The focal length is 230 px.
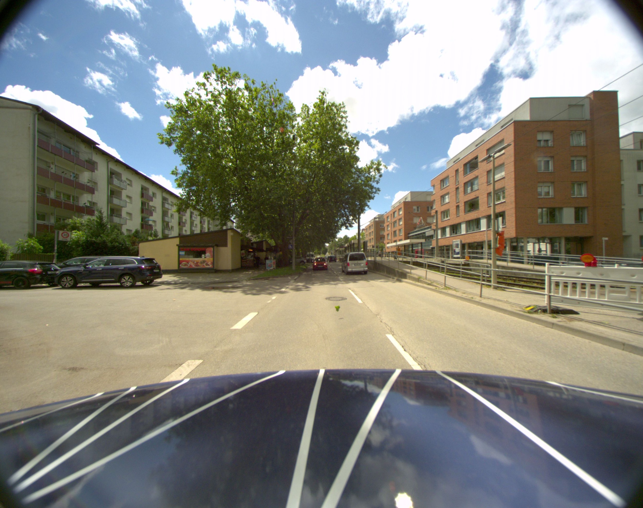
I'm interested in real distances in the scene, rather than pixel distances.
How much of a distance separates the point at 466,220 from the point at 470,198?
308 cm

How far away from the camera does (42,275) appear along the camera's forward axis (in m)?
11.8

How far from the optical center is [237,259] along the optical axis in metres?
24.5

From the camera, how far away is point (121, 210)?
35080 mm

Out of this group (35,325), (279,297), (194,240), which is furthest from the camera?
(194,240)

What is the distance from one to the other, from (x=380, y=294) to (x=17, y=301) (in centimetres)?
1426

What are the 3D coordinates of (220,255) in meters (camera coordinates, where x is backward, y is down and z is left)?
(-21.89, -0.12, 9.89)

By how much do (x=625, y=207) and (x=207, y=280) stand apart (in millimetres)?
43873

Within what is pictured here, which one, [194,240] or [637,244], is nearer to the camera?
[194,240]

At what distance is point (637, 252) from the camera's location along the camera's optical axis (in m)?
25.4

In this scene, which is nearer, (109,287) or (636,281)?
(636,281)

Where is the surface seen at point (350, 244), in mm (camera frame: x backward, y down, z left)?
(-37887, -1955, -4695)

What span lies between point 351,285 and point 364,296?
3.14 meters

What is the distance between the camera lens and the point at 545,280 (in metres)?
4.93

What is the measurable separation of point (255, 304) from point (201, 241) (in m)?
16.7

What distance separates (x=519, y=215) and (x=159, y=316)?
32016mm

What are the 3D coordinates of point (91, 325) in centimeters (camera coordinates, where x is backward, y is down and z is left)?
(-578, 177, 591)

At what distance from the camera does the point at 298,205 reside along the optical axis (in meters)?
25.6

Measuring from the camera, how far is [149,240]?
2578 centimetres

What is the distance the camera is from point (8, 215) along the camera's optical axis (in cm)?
2082

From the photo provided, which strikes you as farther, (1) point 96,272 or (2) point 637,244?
(2) point 637,244

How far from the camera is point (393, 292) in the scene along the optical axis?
957 centimetres

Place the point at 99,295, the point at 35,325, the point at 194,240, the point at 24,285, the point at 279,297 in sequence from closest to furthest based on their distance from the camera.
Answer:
the point at 35,325
the point at 279,297
the point at 99,295
the point at 24,285
the point at 194,240
